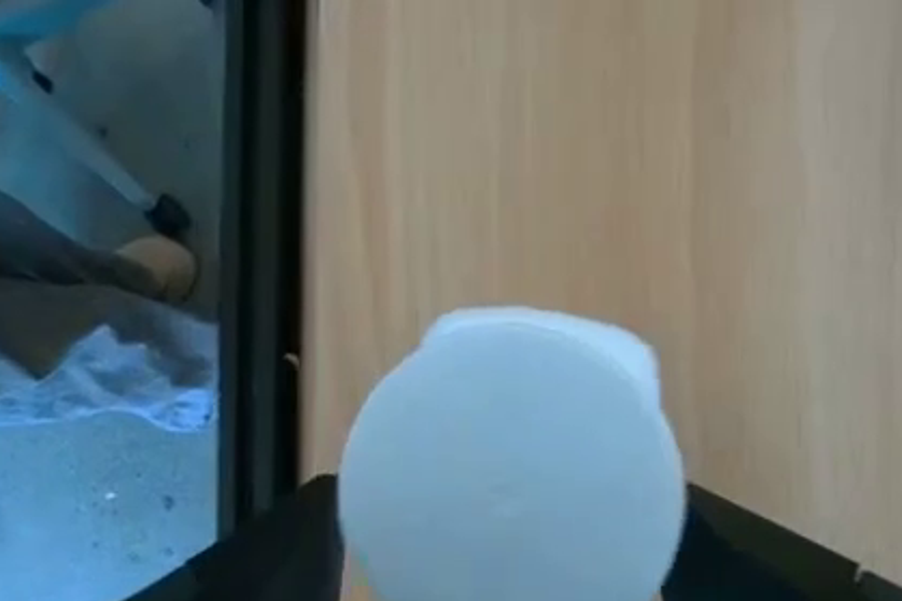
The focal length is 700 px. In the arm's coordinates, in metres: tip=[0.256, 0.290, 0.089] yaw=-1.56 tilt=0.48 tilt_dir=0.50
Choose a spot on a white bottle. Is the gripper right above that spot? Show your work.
White bottle: at (513, 507)
Spot straight below the gripper: (501, 501)
Gap right in the picture ≈ 0.006 m
Gap up in the picture ≈ 0.004 m
Picture right, in the arm's axes = (cos(yaw), sin(yaw)) = (cos(-1.56), sin(-1.56)) = (0.011, -1.000)
Picture up, in the arm's axes = (-sin(yaw), cos(yaw)) = (1.000, 0.011)
Move = gap right * picture right + gap up * picture up = 0.006 * (0.011, -1.000) + 0.004 * (1.000, 0.011) = (0.004, -0.006) m
Target = tip + move = (0.256, 0.290) + (0.004, -0.006) = (0.260, 0.284) m
Length of the move = sqrt(0.004^2 + (-0.006)^2) = 0.007 m
Lined up (within 0.02 m)? 0.007 < 0.02, so yes
